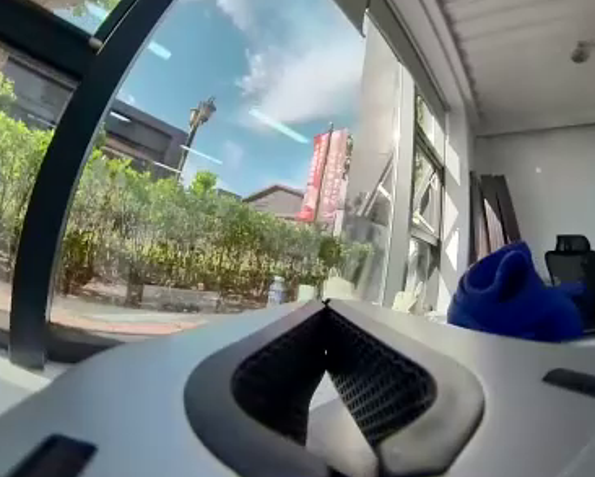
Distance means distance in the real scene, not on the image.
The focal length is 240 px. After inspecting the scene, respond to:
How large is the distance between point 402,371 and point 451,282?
98.09 inches

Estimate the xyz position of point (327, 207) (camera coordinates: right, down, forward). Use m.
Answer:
(0.168, -0.171, 1.370)

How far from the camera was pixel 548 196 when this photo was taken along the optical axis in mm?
2123

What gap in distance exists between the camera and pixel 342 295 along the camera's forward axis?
1.607 m

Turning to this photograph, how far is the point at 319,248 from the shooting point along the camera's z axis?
4.577ft

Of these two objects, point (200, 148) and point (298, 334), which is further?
point (200, 148)

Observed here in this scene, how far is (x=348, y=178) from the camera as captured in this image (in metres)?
1.470

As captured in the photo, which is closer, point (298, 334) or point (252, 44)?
point (298, 334)

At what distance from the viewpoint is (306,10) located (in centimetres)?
85.8

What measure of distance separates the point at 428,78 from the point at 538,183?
6.721 feet

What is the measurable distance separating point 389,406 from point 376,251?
1686 mm

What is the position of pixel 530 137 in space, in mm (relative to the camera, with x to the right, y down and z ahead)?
(3114, -1192, 2263)

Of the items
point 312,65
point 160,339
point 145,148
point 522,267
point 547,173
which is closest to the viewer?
point 160,339

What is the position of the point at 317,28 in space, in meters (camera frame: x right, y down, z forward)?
(0.081, -1.030, 0.940)

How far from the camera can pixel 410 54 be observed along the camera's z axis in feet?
4.862

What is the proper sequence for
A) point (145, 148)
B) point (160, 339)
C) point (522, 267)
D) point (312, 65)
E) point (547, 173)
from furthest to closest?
point (547, 173) > point (312, 65) > point (145, 148) > point (522, 267) > point (160, 339)

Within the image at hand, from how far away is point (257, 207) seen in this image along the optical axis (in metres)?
1.052

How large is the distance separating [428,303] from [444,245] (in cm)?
58.9

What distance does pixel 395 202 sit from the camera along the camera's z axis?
163.7cm

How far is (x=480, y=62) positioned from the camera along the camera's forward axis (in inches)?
67.87

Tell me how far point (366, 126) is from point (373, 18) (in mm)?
709

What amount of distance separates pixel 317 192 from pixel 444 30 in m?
1.817

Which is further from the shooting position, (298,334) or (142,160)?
(142,160)
